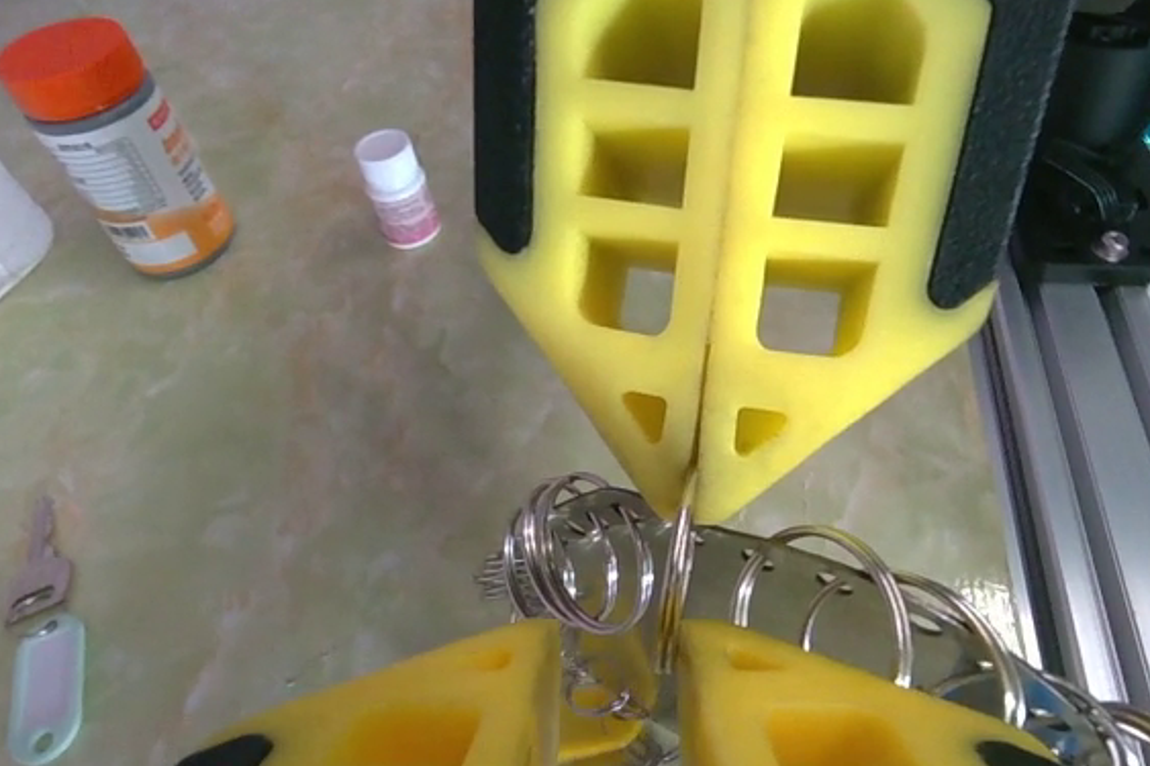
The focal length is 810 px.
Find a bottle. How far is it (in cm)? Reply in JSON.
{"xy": [84, 90], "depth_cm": 32.1}
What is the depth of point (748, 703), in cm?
7.0
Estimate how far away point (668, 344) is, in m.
0.08
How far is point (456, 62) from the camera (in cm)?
50.6
